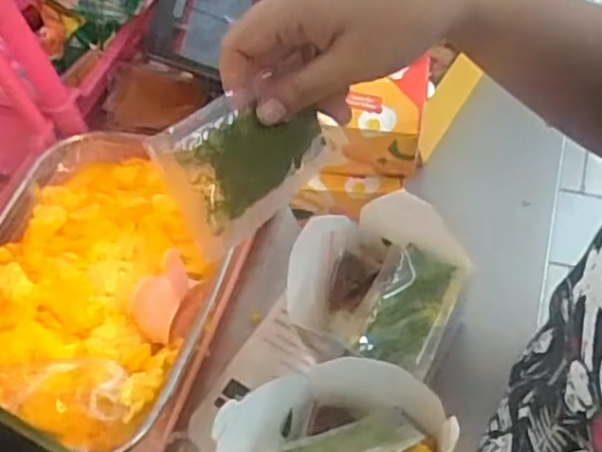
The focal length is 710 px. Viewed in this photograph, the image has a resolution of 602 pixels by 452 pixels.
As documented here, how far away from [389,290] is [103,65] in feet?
1.456

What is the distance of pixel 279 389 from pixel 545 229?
0.310 metres

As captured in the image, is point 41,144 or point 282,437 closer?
point 282,437

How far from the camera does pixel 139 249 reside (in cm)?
62.3

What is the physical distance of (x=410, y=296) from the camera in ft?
1.729

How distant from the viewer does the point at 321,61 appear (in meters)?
0.342

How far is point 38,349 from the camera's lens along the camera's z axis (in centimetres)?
57.8

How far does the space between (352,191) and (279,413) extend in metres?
0.194

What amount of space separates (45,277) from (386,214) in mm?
274

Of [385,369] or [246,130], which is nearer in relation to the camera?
[246,130]

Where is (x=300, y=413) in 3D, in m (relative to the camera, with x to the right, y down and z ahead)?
(0.000, 0.129, 0.511)

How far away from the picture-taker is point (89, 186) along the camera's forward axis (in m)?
0.658

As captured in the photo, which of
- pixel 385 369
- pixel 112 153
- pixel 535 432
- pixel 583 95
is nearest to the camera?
pixel 535 432

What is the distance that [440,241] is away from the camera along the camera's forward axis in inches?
20.64

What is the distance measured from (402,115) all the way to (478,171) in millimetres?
126

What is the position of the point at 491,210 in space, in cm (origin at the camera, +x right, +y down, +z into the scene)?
(17.6, -1.4, 64.7)

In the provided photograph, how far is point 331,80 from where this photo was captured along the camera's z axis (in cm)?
34.4

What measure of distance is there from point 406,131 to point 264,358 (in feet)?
0.707

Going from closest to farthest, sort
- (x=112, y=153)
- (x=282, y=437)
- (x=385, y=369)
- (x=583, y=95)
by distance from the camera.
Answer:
1. (x=583, y=95)
2. (x=385, y=369)
3. (x=282, y=437)
4. (x=112, y=153)

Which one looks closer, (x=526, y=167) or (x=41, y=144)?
(x=526, y=167)

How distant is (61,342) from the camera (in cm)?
58.1

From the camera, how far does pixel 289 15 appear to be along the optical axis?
33.4cm

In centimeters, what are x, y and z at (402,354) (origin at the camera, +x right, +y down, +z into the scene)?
(7.3, 9.1, 51.2)
